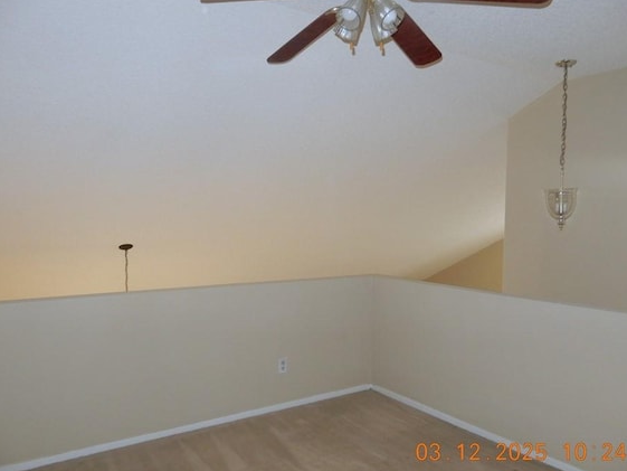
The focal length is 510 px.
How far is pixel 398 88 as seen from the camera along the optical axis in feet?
11.2

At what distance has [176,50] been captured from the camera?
2582mm

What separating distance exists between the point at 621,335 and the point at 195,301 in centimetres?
230

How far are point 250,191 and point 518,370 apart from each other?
7.22 ft

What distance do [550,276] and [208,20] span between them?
3280mm

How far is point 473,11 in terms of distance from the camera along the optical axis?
2587 mm

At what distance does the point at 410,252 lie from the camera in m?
6.18

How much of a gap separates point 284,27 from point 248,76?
0.34 meters

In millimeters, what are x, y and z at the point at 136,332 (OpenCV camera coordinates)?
(-1022, 562, 2888)

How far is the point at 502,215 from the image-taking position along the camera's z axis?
6288 mm

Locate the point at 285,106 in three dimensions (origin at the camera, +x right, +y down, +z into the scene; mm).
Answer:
(-178, -814, 3202)

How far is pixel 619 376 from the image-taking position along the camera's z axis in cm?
247

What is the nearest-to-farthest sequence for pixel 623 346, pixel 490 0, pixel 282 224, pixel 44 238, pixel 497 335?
pixel 490 0
pixel 623 346
pixel 497 335
pixel 44 238
pixel 282 224

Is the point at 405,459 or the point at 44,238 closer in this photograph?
the point at 405,459

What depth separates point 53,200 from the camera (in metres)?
3.24

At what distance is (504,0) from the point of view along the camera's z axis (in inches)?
57.7

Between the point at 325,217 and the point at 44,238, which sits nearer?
the point at 44,238

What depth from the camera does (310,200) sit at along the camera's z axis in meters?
4.26

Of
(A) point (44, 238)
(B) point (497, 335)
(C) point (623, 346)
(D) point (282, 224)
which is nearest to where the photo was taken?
(C) point (623, 346)

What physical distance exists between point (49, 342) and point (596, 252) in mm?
3715

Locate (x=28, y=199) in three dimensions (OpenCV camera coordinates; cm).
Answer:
(-181, -23, 315)

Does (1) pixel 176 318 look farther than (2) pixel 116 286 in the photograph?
No

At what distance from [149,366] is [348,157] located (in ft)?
6.83
